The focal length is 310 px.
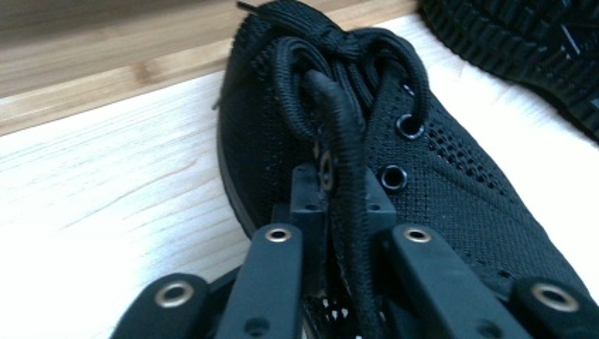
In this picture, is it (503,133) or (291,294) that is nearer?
(291,294)

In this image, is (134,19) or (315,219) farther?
(134,19)

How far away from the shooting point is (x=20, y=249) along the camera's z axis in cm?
15.1

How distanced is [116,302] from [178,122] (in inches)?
4.31

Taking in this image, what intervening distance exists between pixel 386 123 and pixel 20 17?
11.80 inches

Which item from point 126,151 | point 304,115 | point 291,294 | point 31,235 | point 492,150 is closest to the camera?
point 291,294

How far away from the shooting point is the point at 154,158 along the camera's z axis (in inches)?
7.22

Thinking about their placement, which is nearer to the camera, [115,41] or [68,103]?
[68,103]

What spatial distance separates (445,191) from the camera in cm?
11.2

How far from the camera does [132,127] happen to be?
19.5cm

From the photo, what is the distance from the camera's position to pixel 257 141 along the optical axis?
0.445 feet

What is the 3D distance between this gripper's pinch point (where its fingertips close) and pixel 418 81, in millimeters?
57

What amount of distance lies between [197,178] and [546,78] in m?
0.250

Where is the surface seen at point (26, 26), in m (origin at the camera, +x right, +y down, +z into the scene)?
(-0.212, -0.111, 0.236)

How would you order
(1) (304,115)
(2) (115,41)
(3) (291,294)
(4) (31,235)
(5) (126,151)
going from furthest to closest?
(2) (115,41) → (5) (126,151) → (4) (31,235) → (1) (304,115) → (3) (291,294)

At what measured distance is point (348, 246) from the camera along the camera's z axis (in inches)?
2.97

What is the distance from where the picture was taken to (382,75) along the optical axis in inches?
5.25

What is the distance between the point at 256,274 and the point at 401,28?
0.275 metres

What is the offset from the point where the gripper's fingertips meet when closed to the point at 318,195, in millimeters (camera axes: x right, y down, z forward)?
(-4, 0, -27)

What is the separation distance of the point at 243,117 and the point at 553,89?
22.3 cm

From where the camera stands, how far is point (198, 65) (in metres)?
0.220

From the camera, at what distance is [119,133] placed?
0.192m

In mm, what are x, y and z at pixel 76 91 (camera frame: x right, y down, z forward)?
(-143, -51, 196)

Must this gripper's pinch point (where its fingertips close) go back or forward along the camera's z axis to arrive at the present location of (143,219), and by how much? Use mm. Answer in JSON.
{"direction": "forward", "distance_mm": 50}

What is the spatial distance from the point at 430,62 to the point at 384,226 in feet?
0.709

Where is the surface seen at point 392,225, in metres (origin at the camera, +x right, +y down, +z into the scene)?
(0.024, 0.014, 0.078)

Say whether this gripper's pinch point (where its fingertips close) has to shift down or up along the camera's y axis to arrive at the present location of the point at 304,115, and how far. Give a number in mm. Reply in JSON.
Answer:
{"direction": "up", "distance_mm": 27}
